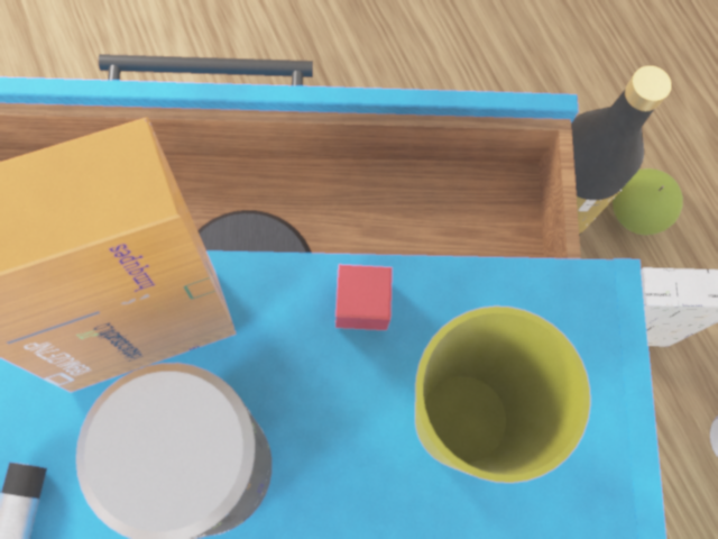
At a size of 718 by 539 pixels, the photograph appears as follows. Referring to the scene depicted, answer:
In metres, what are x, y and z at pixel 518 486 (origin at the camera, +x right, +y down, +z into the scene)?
(0.083, 0.112, 0.422)

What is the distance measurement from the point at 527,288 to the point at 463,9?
0.636m

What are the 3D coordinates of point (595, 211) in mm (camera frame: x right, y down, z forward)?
(232, -57, 801)

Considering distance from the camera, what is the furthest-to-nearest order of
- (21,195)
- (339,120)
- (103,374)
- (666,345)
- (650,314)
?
(666,345) → (650,314) → (339,120) → (103,374) → (21,195)

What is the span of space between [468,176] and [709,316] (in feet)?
1.092

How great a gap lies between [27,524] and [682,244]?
2.490 ft

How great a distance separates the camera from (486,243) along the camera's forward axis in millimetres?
543

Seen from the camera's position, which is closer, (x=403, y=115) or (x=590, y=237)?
(x=403, y=115)

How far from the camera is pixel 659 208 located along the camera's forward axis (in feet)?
2.830

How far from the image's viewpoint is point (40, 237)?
10.26 inches

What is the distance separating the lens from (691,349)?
88.5 cm

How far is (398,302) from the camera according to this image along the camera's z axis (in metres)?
0.447

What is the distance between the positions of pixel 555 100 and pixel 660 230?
431 millimetres

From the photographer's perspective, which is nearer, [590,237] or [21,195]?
[21,195]

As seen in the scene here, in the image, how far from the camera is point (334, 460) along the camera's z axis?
42.1cm

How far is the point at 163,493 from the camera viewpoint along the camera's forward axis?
296 millimetres

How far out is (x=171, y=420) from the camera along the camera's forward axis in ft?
0.997
